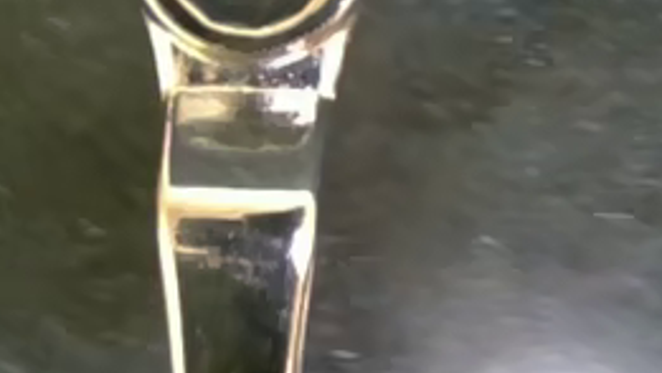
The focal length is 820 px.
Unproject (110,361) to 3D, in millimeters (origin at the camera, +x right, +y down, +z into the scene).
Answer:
(-64, 51, 230)

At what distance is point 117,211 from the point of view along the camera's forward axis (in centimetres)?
23.6

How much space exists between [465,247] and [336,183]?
4.0cm

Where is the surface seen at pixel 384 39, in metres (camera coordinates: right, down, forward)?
(0.014, -0.042, 0.244)

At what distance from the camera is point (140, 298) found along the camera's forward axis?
23.3 cm

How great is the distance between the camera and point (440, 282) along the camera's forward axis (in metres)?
0.236

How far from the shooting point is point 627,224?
23.8cm

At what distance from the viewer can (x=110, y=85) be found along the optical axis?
0.791ft

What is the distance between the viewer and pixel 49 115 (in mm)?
239

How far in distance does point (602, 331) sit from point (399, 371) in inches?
2.19

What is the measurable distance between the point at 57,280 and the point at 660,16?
18.6 cm

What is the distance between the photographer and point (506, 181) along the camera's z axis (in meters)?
0.239

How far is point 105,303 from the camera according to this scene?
0.763 feet

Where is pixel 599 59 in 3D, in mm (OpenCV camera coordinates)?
(73, -35, 244)

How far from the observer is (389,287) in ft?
0.772

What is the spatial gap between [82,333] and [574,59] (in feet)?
0.524

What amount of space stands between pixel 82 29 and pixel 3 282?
8.0cm

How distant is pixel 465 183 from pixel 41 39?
132 mm
